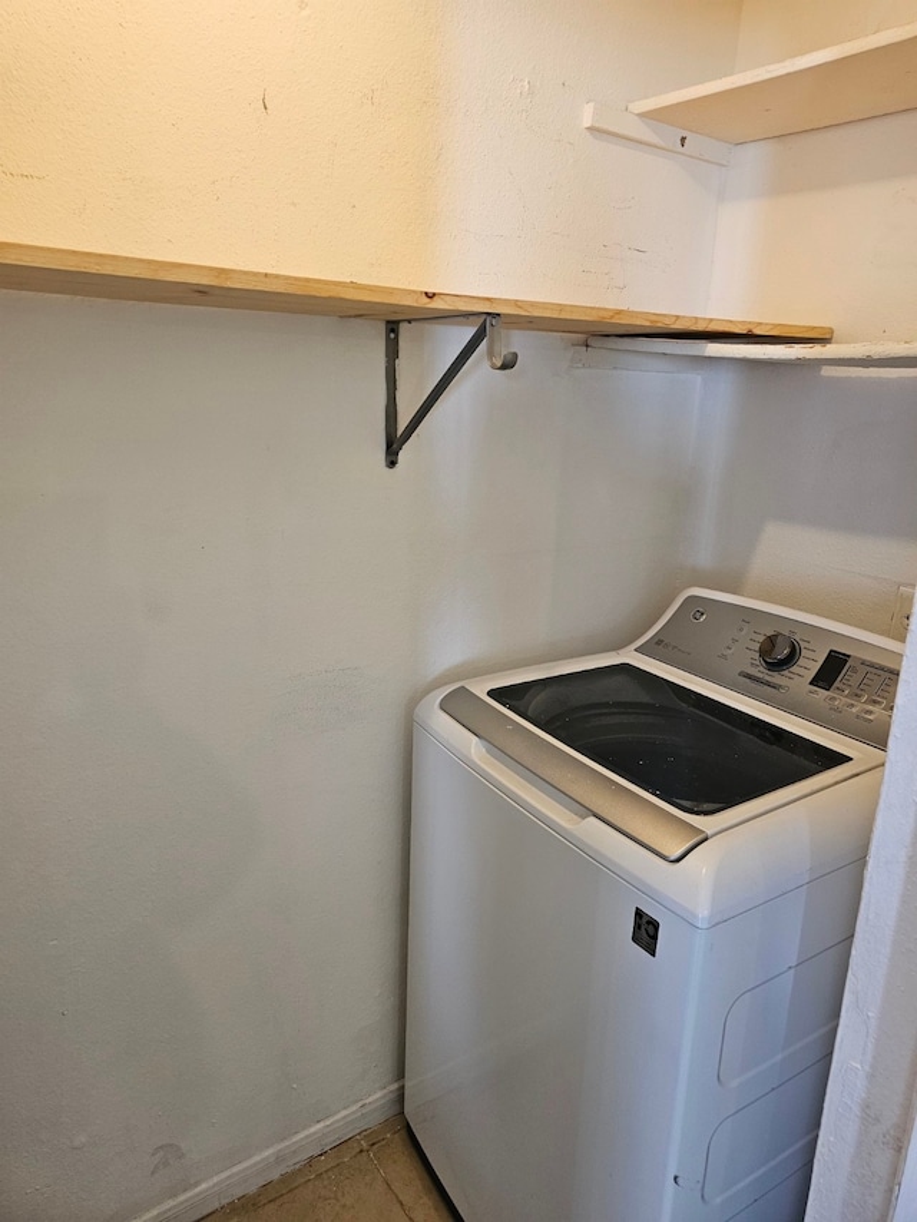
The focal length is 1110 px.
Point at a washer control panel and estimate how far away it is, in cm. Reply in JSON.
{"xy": [783, 664], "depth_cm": 198.9}
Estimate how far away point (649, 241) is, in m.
2.155
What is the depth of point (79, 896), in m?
1.831
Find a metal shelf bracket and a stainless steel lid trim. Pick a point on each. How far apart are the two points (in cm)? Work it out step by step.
Metal shelf bracket: at (447, 378), depth ≈ 175.5 cm
Stainless steel lid trim: at (575, 777), depth ≈ 168.3 cm
Offset across the image ≈ 64.9 cm
Depth offset = 175.5 − 168.3 = 7.2 cm
Straight-line distance = √(offset across the image² + depth offset²) = √(64.9² + 7.2²) = 65.3 cm
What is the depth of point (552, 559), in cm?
221.8
